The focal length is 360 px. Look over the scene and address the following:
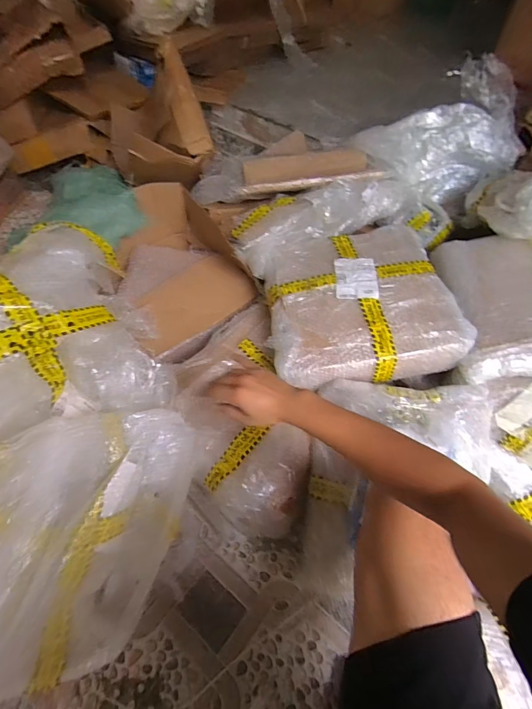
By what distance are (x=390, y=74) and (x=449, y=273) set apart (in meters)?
1.280

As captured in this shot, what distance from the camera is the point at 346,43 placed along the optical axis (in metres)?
1.947

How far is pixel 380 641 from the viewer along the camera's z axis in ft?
1.506

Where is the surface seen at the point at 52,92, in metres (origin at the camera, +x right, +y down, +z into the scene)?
(-0.844, -1.034, 1.428)

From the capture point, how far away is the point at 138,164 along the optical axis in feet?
3.691

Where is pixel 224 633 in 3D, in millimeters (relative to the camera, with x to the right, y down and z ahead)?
(-79, 524, 680)

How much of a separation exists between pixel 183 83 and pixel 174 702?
4.950 feet

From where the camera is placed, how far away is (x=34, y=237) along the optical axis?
812mm

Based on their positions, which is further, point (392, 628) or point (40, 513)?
point (40, 513)

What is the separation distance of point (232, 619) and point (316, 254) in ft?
2.666

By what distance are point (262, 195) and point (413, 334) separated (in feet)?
1.975

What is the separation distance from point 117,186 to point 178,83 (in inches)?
14.75

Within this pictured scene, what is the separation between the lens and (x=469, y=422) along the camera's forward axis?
28.92 inches

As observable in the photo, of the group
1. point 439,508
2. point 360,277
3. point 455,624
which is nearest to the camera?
point 439,508

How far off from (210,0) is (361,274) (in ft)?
4.283

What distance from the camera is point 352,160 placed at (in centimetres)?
105.6

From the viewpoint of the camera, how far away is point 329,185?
1.017 metres

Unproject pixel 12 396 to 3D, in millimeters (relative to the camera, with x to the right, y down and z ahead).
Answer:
(-472, 78, 675)

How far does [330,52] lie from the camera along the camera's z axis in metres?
1.894

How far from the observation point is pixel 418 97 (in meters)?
1.434

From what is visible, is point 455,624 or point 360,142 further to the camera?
point 360,142

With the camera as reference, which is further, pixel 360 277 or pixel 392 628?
pixel 360 277

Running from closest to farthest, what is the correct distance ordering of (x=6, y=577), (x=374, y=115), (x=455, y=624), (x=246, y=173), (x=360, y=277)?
(x=455, y=624) < (x=6, y=577) < (x=360, y=277) < (x=246, y=173) < (x=374, y=115)
